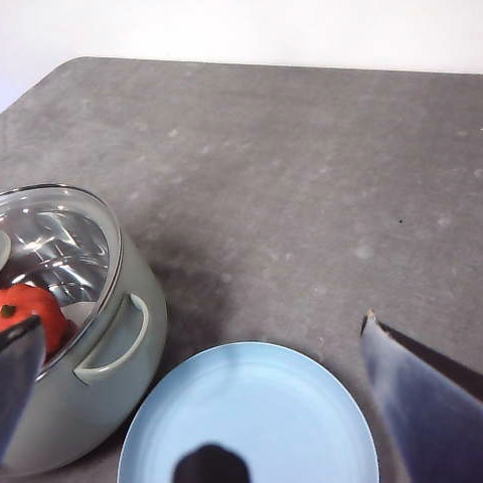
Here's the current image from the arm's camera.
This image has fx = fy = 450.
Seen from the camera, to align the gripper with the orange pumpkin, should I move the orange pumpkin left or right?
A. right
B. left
A
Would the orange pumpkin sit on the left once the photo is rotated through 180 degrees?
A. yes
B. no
B
